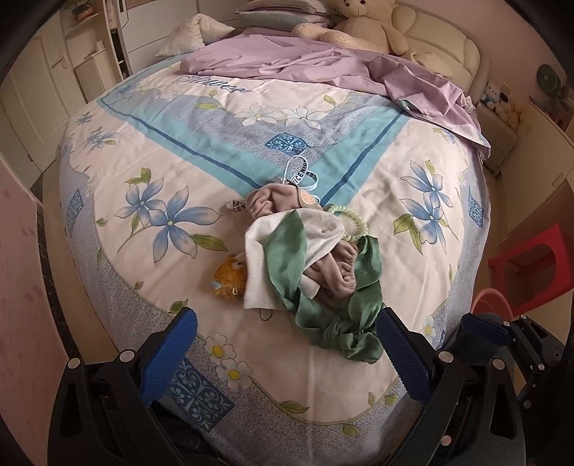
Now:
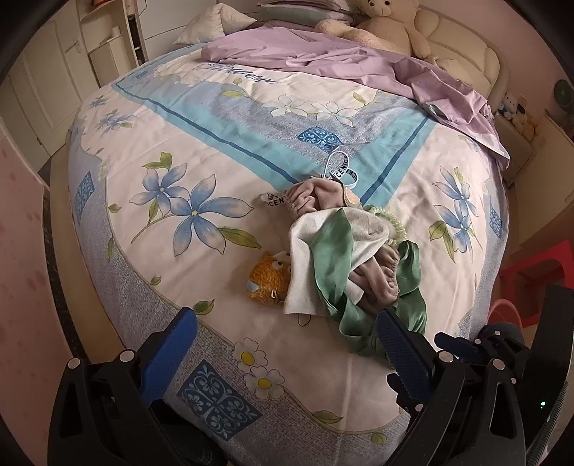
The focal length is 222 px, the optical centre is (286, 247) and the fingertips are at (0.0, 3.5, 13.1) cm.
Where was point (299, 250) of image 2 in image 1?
[253, 250]
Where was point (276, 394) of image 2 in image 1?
[245, 384]
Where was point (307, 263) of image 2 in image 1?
[262, 262]
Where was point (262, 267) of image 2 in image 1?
[224, 267]
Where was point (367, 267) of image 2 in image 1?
[323, 263]
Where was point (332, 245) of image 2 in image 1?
[284, 244]
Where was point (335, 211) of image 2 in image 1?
[289, 212]
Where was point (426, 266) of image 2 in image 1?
[389, 259]
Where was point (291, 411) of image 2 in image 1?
[260, 400]
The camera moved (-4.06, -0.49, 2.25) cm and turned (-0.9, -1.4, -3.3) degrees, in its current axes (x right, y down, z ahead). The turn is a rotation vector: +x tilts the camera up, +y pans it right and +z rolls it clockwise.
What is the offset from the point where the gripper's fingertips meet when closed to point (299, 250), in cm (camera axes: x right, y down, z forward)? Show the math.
In image 1: (253, 250)
Lens distortion: small
Without the rotation = (253, 250) rotated by (0.9, 1.4, 3.3) degrees = (259, 245)
Disparity in x = 259 − 299 = -40 px
Pixels from centre = 259 − 286 = -27 px
Depth = (focal length × move right − pixels from centre × move ahead) ÷ disparity = (222 × (-4.06) − (-27) × 2.25) ÷ (-40) = (-901.32 − (-60.75)) ÷ (-40) = -840.57 ÷ (-40) = 21.0 cm
Right of the camera = (x − centre x) × depth ÷ focal length = (299 − 286) × 21.0 ÷ 222 = 1.2 cm
Down from the camera = (y − centre y) × depth ÷ focal length = (250 − 247) × 21.0 ÷ 222 = 0.3 cm
From the fingertips = (right, down, depth) − fingertips = (1.2, 0.3, 21.0) − (0.0, 3.5, 13.1) = (1.2, -3.2, 7.9) cm
Between the fingers? no
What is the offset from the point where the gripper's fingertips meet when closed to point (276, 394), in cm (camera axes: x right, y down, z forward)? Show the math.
In image 1: (245, 384)
Lens distortion: too large to triangulate
Depth ≈ 20.1 cm
Right of the camera ≈ -1.2 cm
Down from the camera ≈ 15.9 cm
From the fingertips = (right, down, depth) − fingertips = (-1.2, 15.9, 20.1) − (0.0, 3.5, 13.1) = (-1.2, 12.4, 7.0) cm
Between the fingers? no
